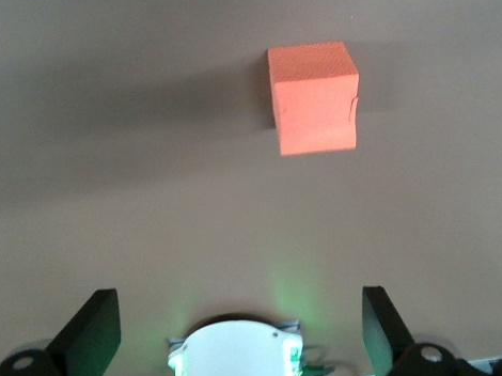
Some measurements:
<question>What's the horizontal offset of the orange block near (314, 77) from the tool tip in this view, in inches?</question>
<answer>That's 1.8 in right.</answer>
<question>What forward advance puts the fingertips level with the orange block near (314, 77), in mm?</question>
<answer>Looks like 145 mm.</answer>
